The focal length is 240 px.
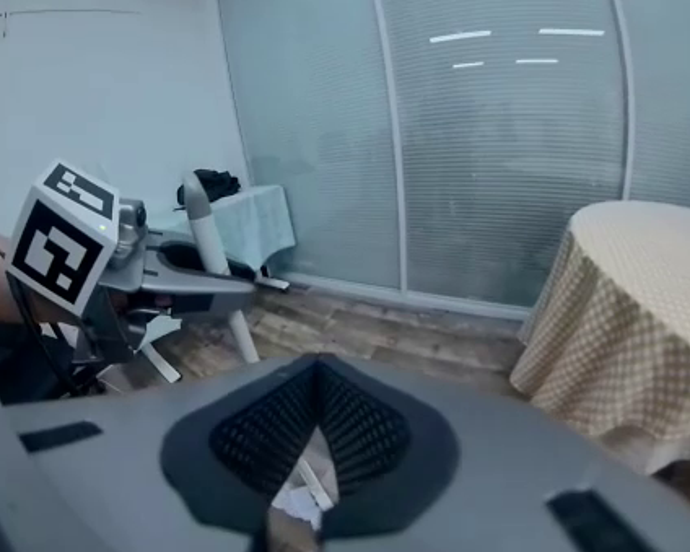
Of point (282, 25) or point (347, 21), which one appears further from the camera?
point (282, 25)

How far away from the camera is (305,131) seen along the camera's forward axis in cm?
123.6

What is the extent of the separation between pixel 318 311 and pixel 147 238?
1.41 meters

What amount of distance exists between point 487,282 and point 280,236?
127.5 cm

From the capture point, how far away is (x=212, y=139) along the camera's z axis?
1437 mm

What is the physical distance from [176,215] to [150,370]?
844 millimetres

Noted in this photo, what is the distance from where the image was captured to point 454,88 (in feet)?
2.76

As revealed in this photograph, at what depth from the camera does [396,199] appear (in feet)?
4.09

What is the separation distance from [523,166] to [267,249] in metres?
1.45

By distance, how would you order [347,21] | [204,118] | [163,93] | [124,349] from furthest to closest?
[204,118], [163,93], [347,21], [124,349]

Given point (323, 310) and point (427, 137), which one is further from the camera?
point (323, 310)

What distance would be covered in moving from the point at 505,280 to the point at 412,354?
0.62m

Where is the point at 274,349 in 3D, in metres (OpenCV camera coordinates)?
(-0.377, 0.406, 1.306)

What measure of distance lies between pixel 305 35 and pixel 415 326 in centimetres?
172.3

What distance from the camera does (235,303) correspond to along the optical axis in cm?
20.0

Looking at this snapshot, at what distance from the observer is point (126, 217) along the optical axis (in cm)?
14.7

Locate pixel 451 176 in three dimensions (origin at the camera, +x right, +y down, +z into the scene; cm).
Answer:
(51.8, -45.6, 106.6)

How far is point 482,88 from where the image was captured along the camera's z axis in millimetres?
796

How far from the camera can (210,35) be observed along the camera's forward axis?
1.05 m

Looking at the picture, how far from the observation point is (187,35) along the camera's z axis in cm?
100.5

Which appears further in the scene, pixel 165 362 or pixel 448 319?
pixel 448 319

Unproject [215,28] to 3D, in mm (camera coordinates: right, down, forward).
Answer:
(-868, -1657, 1012)

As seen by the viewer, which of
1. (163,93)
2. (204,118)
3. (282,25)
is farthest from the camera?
(204,118)
